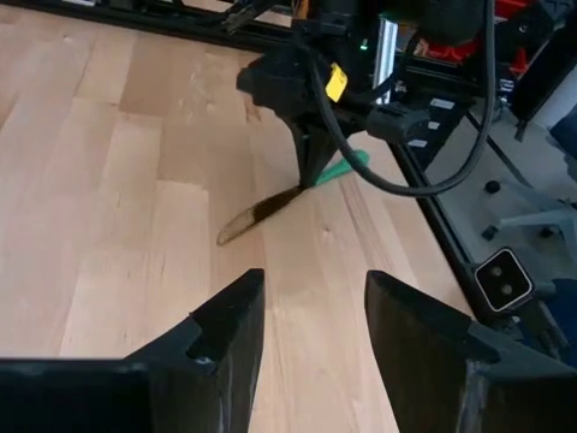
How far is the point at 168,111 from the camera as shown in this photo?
16.63 inches

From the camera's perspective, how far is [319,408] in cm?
25.3

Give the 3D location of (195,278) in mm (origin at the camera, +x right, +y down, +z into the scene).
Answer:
(-71, 47, 291)

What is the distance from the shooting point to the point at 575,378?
4.1cm

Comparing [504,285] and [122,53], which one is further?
[122,53]

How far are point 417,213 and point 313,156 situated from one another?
0.139 meters

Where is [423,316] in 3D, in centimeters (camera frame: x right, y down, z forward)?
(2.6, 1.9, 7.6)

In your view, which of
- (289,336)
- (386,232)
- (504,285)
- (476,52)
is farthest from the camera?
(476,52)

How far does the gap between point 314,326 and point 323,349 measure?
0.018 m

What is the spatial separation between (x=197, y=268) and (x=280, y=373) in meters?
0.099

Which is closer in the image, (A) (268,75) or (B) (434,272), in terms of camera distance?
(A) (268,75)

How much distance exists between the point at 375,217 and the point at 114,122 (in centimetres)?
28.1

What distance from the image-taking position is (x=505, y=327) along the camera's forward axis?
334 millimetres

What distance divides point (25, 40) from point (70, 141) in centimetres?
19.3

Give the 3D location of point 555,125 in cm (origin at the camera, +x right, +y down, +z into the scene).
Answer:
(106.6, -36.3, 160.3)

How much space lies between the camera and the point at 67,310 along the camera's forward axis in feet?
0.807

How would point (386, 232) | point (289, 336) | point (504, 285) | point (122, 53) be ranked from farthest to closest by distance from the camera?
point (122, 53) > point (386, 232) > point (504, 285) > point (289, 336)

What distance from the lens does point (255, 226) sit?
0.344 metres

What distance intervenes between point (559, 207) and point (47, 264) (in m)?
2.195

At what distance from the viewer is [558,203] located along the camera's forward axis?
6.283ft

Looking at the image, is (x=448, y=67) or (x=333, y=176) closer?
(x=333, y=176)

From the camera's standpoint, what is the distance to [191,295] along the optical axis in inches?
11.03

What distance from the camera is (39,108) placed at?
0.366 m
